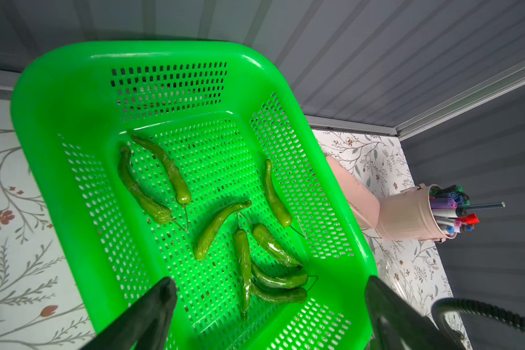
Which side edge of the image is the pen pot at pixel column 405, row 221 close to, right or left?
Right

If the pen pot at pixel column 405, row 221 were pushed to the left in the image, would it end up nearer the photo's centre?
Yes

